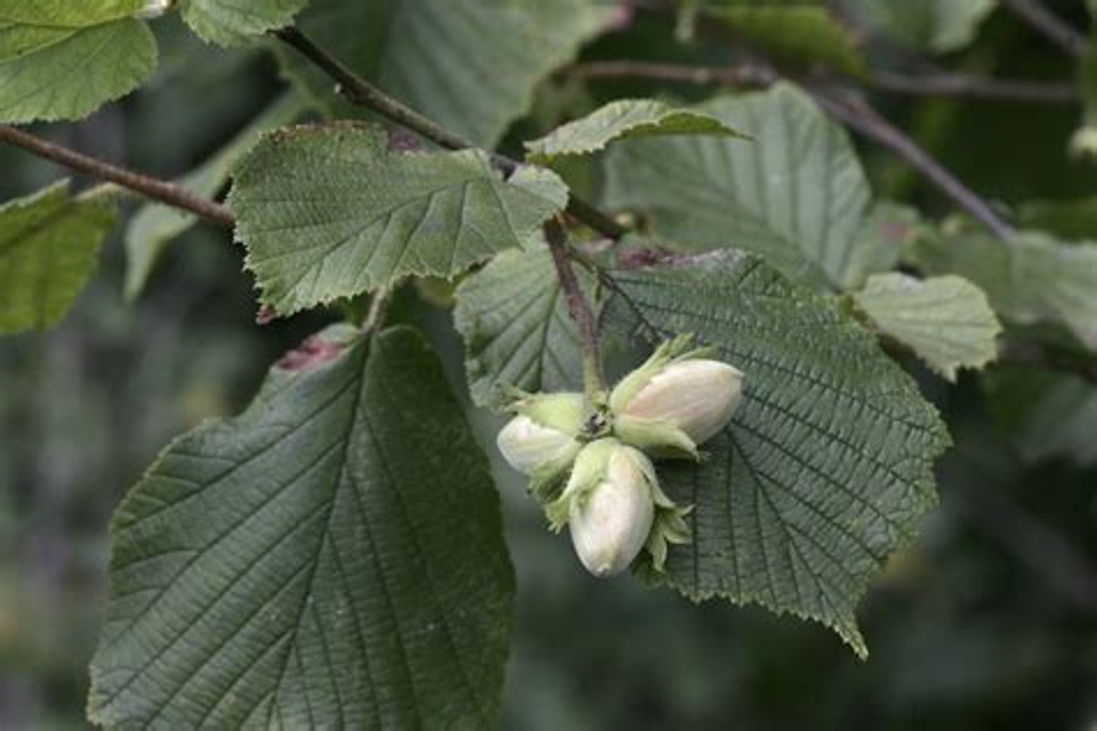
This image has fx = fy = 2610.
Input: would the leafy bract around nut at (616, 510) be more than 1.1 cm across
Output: yes
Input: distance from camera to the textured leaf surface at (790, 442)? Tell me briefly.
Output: About 45.7 cm from the camera.
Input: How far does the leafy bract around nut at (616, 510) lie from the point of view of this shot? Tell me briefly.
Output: Depth: 42.3 cm.
